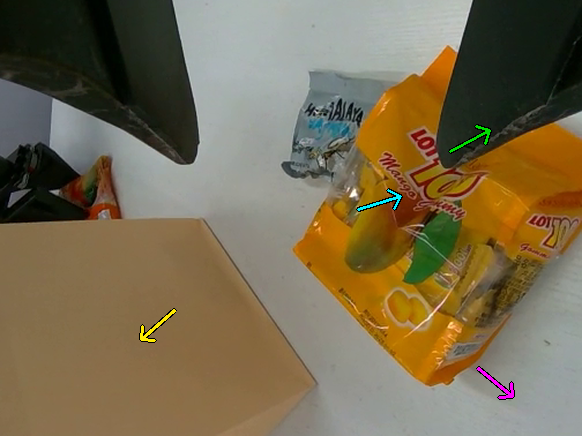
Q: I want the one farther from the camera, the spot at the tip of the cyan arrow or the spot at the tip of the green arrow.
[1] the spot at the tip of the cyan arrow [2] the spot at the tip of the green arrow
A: 1
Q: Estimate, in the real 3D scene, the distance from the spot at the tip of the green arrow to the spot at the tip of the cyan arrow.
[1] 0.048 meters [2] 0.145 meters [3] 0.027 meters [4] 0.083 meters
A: 2
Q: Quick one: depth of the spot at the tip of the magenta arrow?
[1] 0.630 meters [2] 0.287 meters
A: 2
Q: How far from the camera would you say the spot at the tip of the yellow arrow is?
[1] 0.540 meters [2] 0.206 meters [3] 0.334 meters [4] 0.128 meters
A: 3
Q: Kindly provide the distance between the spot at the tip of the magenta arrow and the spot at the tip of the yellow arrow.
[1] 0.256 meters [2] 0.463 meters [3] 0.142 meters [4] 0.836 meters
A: 1
